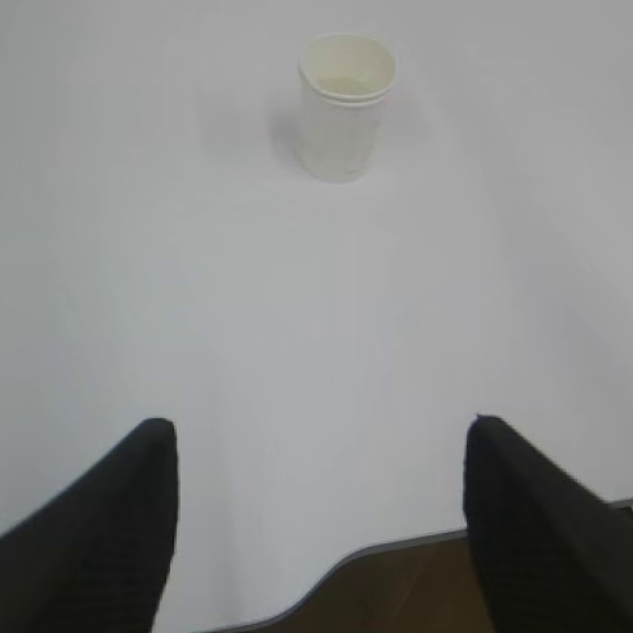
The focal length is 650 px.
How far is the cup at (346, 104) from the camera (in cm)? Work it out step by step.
Real span: about 10.5 cm
Edges: (346, 33), (346, 181)
Span in the image = 181 - 33 = 148 px
Depth = focal length * real span / span in the image = 650 * 10.5 / 148 = 46.1 cm
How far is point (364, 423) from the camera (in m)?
0.386
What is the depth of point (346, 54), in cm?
48.0
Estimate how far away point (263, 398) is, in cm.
39.0
